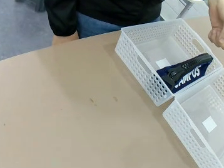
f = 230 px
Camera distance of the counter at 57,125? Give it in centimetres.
42.5 centimeters

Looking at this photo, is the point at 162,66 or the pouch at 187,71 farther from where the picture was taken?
the point at 162,66

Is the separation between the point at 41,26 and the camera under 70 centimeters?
no

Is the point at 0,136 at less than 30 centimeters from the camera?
no

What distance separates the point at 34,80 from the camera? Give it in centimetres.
46.1 centimeters

